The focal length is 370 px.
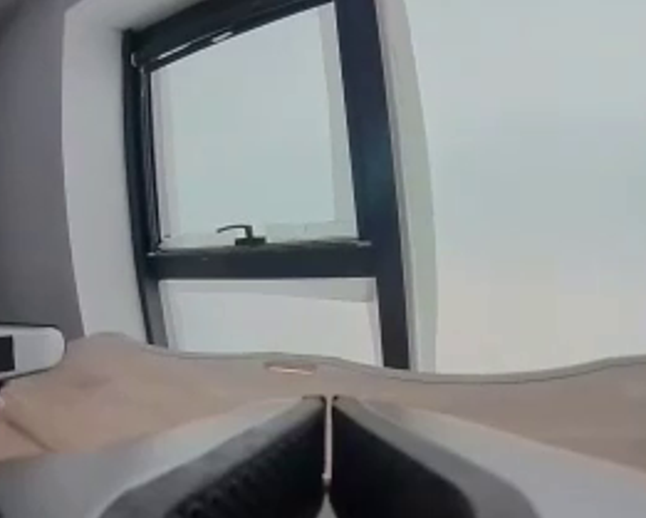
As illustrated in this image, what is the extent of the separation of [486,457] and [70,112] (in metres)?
1.395

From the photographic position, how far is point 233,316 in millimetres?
1275

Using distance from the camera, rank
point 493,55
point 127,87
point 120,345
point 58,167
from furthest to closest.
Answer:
point 127,87
point 58,167
point 120,345
point 493,55

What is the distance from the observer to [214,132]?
1.197 m

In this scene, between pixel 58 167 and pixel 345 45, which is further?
pixel 58 167

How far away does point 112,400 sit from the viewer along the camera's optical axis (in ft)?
2.058

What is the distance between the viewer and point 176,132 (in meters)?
1.261

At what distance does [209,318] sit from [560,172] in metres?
1.203

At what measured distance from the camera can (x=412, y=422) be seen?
0.094 m

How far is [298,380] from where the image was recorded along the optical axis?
2.201 feet

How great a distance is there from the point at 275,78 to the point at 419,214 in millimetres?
608

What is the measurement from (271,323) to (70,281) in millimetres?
674

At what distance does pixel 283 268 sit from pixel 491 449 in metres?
1.058

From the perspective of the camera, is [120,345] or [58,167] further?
[58,167]

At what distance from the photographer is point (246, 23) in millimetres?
1027

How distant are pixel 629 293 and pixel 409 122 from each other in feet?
2.448

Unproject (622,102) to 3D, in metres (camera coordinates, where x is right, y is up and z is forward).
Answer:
(0.755, 0.373, 0.733)

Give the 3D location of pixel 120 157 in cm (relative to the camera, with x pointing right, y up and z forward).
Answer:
(-73.8, 35.4, 122.3)

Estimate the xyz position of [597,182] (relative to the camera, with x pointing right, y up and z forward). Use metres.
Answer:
(0.692, 0.178, 0.798)

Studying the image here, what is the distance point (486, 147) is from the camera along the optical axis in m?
0.895

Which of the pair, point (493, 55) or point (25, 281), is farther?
point (25, 281)

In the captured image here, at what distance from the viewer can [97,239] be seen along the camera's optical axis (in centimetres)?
115.6

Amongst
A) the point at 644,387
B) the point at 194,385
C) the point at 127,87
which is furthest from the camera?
the point at 127,87
